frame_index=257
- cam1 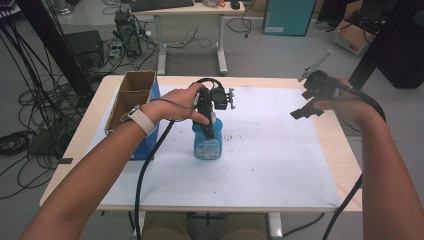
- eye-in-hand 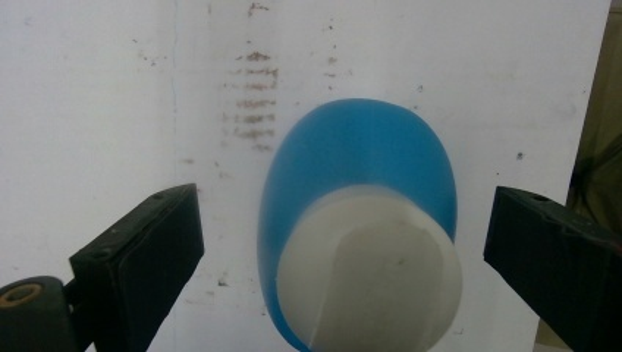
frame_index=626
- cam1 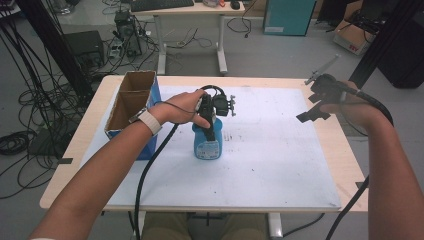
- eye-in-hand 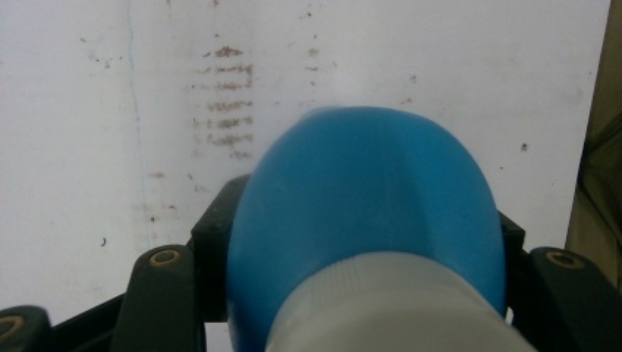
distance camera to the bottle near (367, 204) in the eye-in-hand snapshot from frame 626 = 6.9 cm
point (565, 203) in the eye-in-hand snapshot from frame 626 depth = 22.1 cm
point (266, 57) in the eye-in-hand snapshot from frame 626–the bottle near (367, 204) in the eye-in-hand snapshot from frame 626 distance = 16.2 cm
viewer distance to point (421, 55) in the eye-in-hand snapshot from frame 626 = 20.3 cm
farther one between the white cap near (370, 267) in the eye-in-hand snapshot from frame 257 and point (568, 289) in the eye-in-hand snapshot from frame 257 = Point (568, 289) in the eye-in-hand snapshot from frame 257
